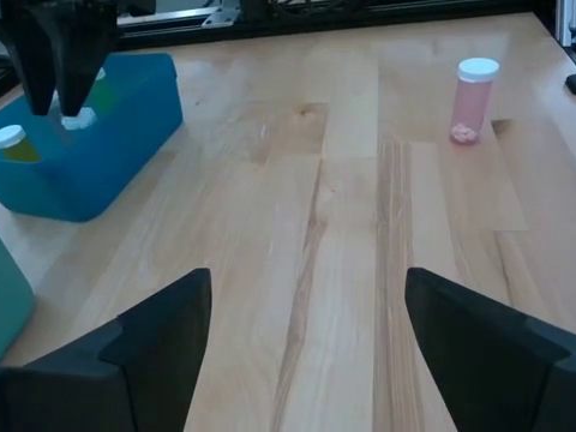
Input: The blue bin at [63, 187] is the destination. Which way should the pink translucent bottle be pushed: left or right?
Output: left
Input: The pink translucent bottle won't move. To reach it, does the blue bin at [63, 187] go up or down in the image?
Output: up
